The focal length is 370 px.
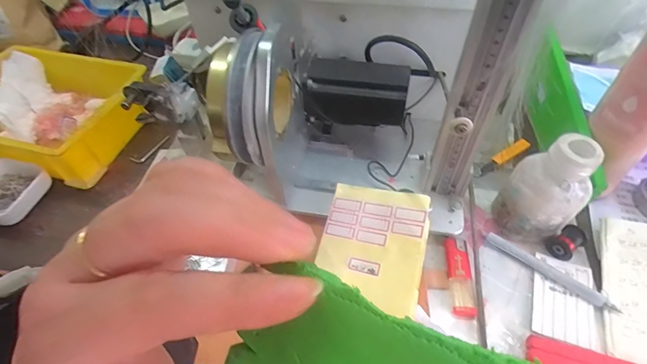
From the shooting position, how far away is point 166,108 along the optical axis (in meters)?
0.388

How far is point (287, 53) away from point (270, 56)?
0.181 feet

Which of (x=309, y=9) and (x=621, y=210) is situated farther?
(x=621, y=210)

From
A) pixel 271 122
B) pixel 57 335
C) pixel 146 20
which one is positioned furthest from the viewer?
pixel 146 20

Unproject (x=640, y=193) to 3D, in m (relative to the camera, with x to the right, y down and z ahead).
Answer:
(0.380, 0.014, 0.440)

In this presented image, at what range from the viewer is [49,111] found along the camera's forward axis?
1.873ft

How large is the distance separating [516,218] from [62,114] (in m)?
0.661

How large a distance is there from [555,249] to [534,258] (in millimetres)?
25

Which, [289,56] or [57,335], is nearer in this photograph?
[57,335]

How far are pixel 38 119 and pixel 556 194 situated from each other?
2.297 feet

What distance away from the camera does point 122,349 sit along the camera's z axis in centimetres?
10.5

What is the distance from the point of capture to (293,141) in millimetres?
403

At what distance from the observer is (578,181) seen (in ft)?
1.145

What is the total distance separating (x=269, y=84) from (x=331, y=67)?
6.98 inches

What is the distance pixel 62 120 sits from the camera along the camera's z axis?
58.0 cm

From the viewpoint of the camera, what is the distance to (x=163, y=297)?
0.332ft

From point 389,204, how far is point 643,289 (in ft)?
0.869

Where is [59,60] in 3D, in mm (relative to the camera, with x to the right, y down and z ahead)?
(-440, -202, 613)

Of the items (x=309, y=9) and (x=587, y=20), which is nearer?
(x=309, y=9)

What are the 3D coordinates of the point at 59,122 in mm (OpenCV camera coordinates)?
(-416, -94, 580)

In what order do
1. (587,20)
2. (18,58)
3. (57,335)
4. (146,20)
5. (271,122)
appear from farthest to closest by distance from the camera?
(146,20) > (587,20) > (18,58) > (271,122) > (57,335)

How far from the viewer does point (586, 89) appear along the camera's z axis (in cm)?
47.5

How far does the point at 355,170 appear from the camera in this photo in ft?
1.651
